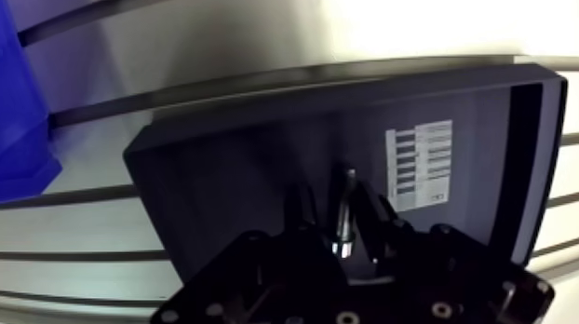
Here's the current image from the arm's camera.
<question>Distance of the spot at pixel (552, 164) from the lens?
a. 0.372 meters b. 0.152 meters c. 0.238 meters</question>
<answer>b</answer>
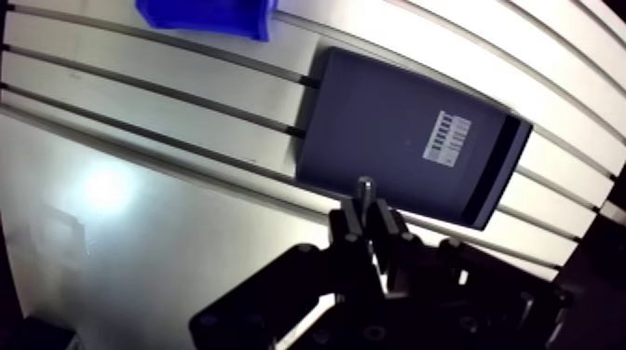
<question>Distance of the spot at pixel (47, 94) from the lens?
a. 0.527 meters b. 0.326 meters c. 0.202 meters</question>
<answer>b</answer>
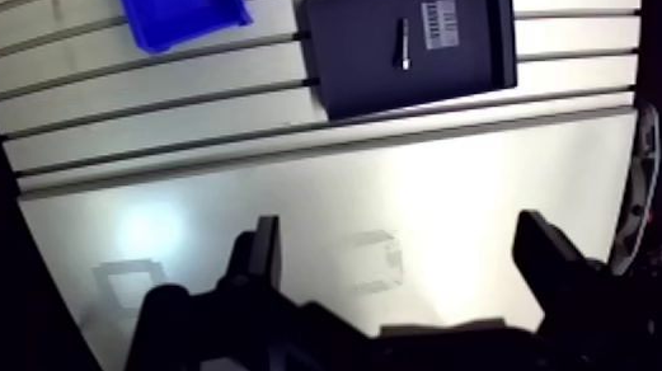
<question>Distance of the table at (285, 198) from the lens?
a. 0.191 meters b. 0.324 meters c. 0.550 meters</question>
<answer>c</answer>
